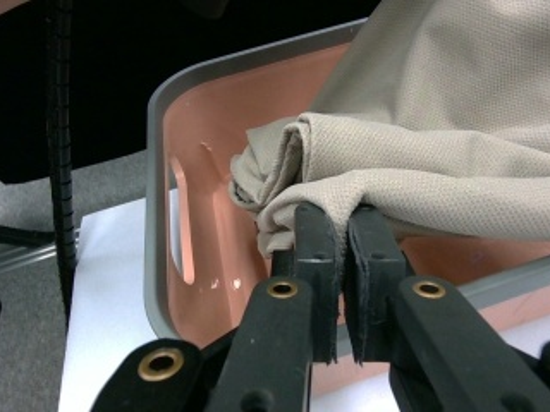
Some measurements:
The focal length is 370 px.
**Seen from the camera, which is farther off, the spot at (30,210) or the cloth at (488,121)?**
The spot at (30,210).

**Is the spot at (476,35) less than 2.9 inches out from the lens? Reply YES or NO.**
NO.

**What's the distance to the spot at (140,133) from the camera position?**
About 50 inches.

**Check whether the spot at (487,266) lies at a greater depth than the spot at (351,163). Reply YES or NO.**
YES.

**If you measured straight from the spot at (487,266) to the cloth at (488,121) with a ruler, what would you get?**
About 4 inches.

